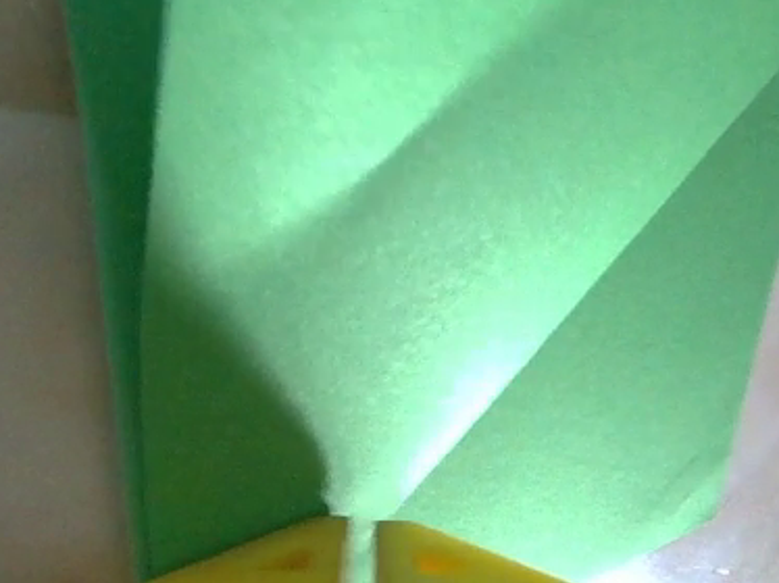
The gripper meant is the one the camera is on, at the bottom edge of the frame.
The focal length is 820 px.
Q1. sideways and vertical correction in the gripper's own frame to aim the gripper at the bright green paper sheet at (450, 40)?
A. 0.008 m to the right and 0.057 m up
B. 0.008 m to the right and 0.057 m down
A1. A.

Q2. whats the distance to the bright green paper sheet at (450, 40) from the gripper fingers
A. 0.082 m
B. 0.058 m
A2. B.

